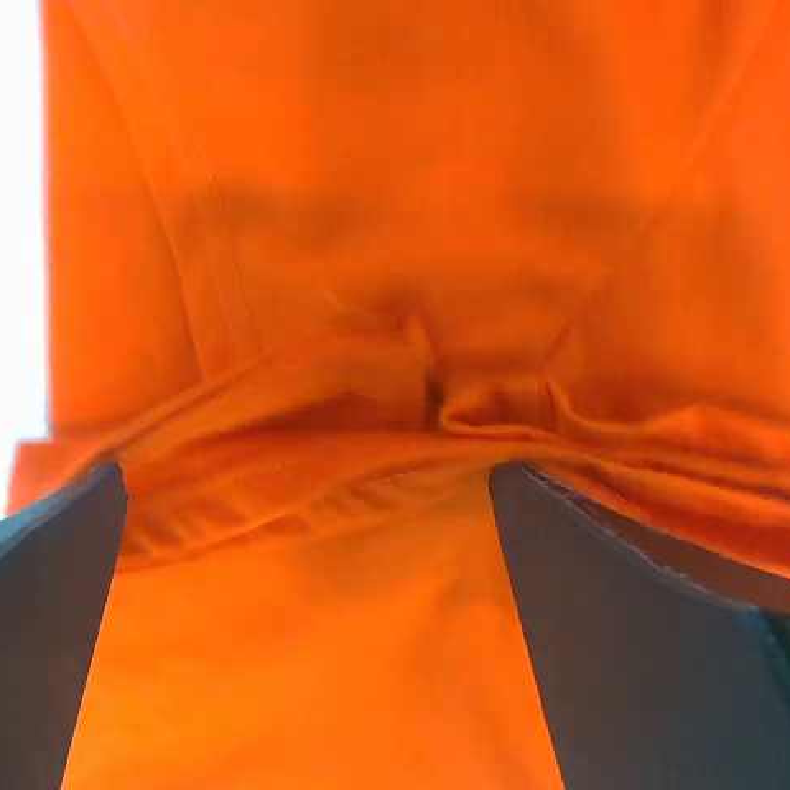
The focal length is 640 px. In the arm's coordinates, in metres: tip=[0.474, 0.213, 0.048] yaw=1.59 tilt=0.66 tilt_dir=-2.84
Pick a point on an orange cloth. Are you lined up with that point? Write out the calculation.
Orange cloth: pixel (385, 247)
Spot straight below the gripper: (314, 468)
Error right in the picture ≈ 0.015 m
Error up in the picture ≈ 0.052 m
Picture right, in the arm's axes = (cos(yaw), sin(yaw)) = (cos(1.59), sin(1.59)) = (-0.019, 1.000)
Picture up, in the arm's axes = (-sin(yaw), cos(yaw)) = (-1.000, -0.019)
Move = error right * picture right + error up * picture up = 0.015 * (-0.019, 1.000) + 0.052 * (-1.000, -0.019) = (-0.052, 0.014) m
Target = tip + move = (0.474, 0.213) + (-0.052, 0.014) = (0.422, 0.227) m
Distance to move = sqrt((-0.052)^2 + 0.014^2) = 0.054 m
Lined up (within 0.02 m)? 0.054 >= 0.02, so no
